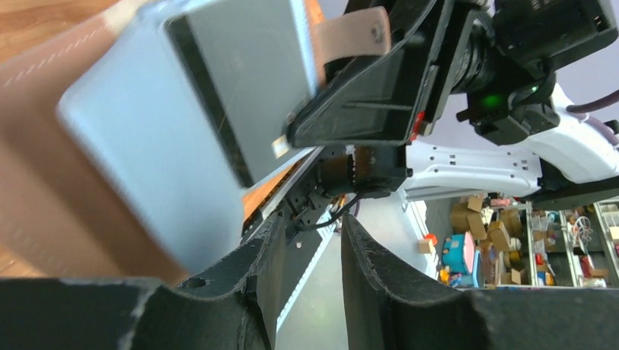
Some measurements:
What margin of depth does point (326, 62) have over the dark slot strip at pixel (208, 102)? Approximately 4.9 centimetres
Give me the depth of point (543, 305). Approximately 3.3 centimetres
how about point (377, 214), is it farther than 46 centimetres from the camera
Answer yes or no. Yes
Point (26, 41) or point (211, 254), farther from camera? Point (26, 41)
What depth does the camera see point (285, 62) at? Approximately 15.1 centimetres
Using depth, how far is point (377, 214) from the dark slot strip at pixel (208, 102)? Approximately 61.2 centimetres
What distance is point (218, 244) from the camera at? Approximately 14.1 centimetres
distance from point (211, 254) to point (285, 62)? Approximately 9.0 centimetres
